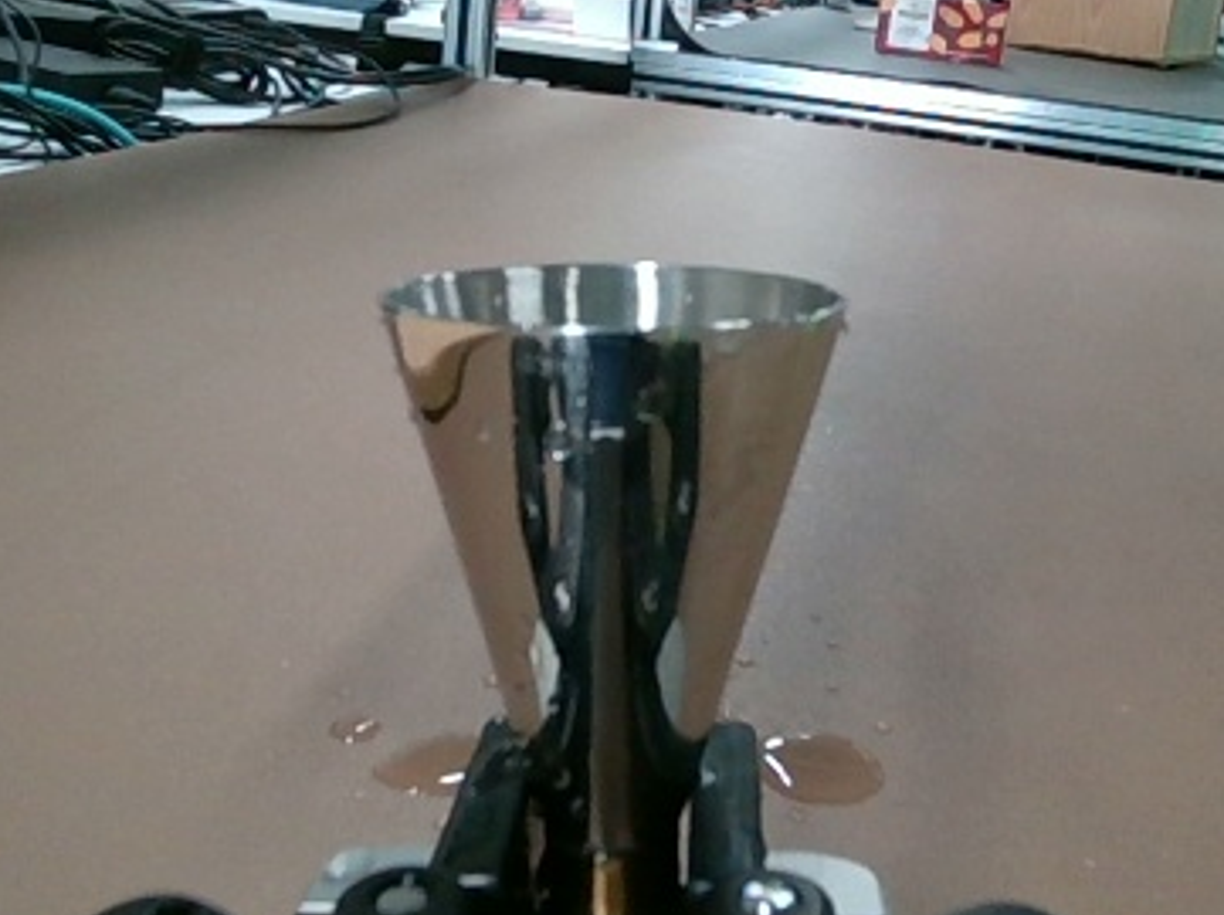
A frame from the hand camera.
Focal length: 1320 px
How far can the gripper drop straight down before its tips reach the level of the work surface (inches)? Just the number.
2.2
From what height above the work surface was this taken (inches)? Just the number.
6.4
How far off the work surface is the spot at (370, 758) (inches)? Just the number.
0.0
